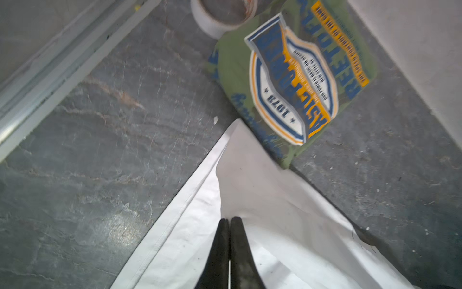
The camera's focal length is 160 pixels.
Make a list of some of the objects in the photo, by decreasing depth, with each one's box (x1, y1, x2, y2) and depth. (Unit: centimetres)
- green printed fabric: [209, 0, 376, 168], 22.1 cm
- white tape roll: [191, 0, 257, 40], 21.6 cm

